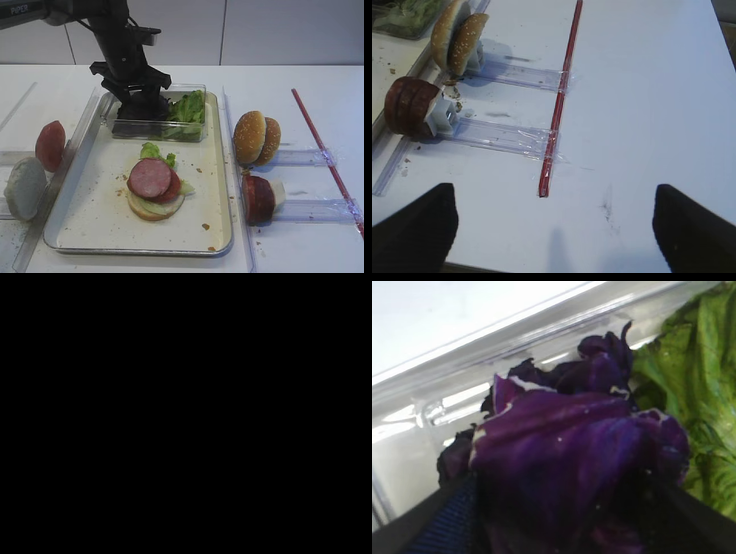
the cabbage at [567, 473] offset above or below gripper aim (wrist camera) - Up: 0.016 metres.
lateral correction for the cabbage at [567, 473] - Right: 0.003 metres.
